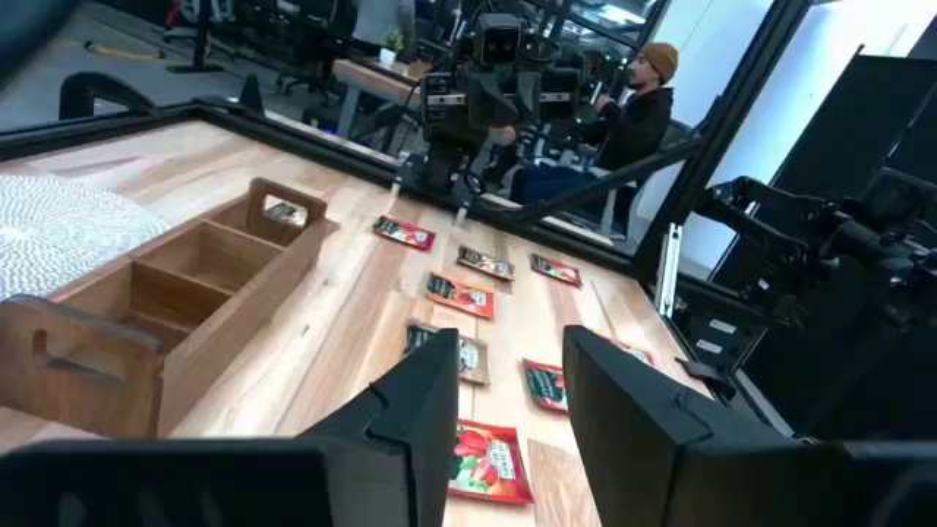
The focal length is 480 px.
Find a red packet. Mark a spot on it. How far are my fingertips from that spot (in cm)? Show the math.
Where the fingertips would meet: at (515, 351), depth ≈ 11.0 cm
Red packet: at (401, 232), depth ≈ 60.3 cm
Ahead = object depth - fingertip depth = 60.3 - 11.0 = 49.3 cm
Right of the fingertips ≈ -9.8 cm
Down from the fingertips ≈ -6.5 cm
Straight-line distance = sqrt(ahead^2 + right^2 + down^2) = sqrt(49.3^2 + (-9.8)^2 + (-6.5)^2) = 50.7 cm
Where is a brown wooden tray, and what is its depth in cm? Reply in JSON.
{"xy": [119, 349], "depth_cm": 21.4}
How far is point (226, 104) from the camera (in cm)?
74.2
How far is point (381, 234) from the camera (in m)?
0.574
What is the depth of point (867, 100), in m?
2.320
